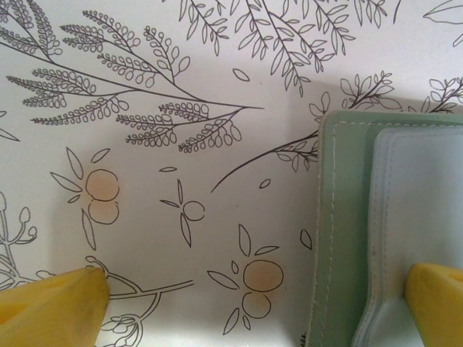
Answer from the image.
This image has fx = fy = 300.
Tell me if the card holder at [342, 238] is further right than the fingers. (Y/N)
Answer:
Y.
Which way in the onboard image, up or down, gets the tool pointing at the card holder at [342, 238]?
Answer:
Up.
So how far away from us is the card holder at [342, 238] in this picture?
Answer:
0.089 meters.
